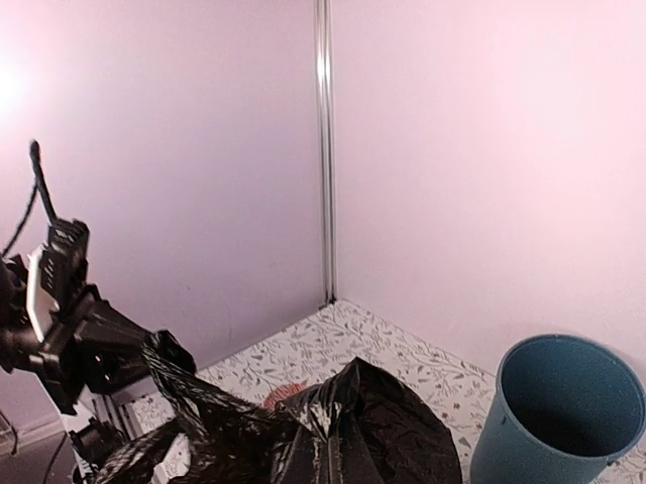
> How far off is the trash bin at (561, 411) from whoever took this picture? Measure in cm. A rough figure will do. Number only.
46
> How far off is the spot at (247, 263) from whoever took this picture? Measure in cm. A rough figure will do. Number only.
88
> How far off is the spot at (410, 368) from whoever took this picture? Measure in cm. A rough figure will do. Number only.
78
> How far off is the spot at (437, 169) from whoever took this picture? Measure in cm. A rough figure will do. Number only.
71
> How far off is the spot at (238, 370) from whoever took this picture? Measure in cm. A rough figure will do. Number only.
80
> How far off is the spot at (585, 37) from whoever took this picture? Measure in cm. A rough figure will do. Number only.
38
